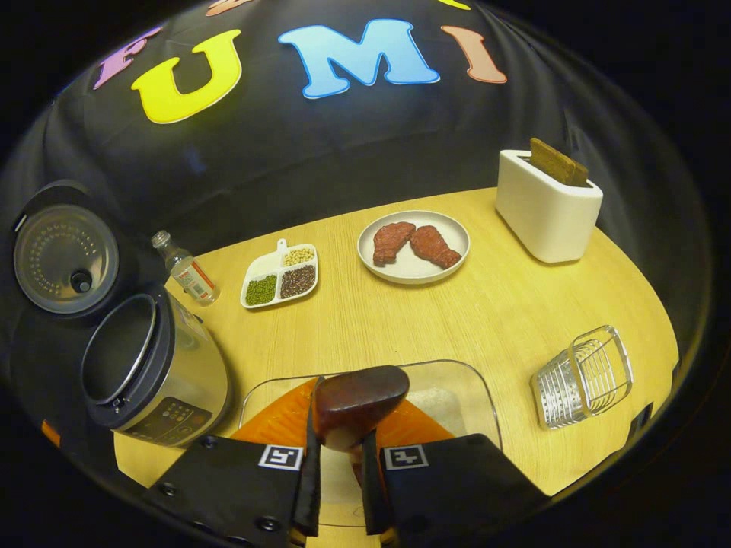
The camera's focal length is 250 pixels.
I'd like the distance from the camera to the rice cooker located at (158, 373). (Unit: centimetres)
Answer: 15.0
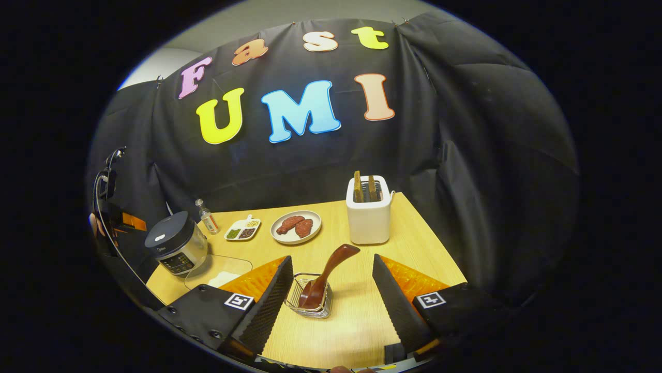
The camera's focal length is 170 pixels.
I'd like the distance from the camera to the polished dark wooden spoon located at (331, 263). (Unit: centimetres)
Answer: 26.8
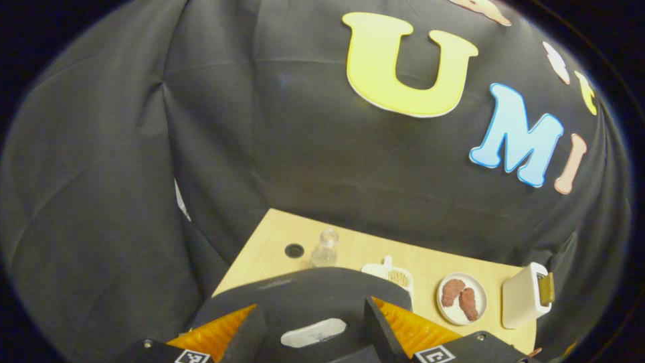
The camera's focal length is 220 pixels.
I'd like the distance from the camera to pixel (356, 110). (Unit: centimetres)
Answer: 51.6
